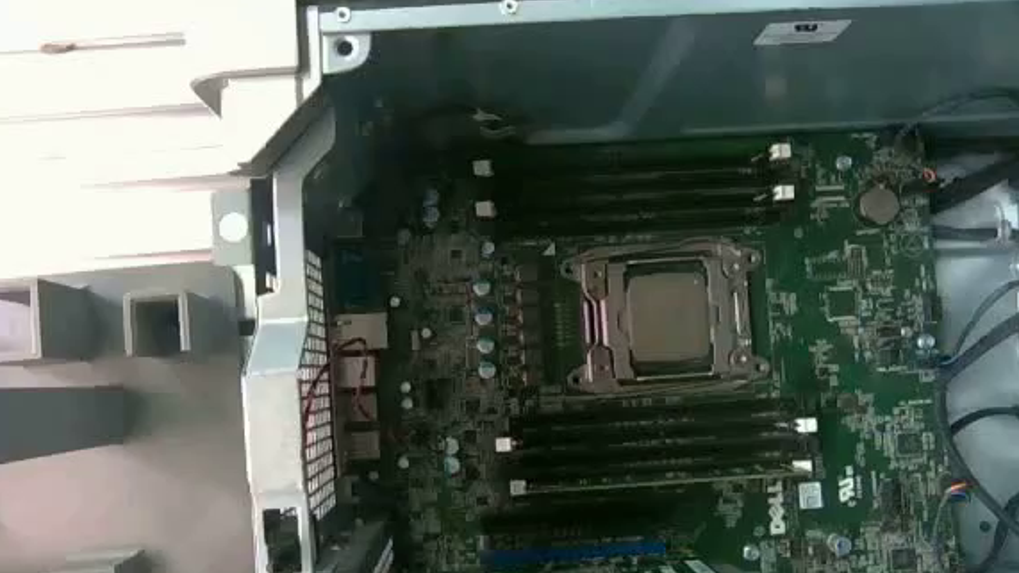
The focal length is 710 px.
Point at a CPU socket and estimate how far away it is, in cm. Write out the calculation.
Position in the image: (666, 318)
Endpoints: (582, 322), (748, 311)
Span in pixels = sqrt((748 - 582)**2 + (322 - 311)**2) = 166 px
True span ~ 8.4 cm
Distance from the camera = focal length * true span / span in pixels = 710 * 8.4 / 166 = 35.9 cm
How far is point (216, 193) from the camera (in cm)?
22.2
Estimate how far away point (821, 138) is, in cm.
36.5
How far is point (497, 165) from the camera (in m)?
0.358
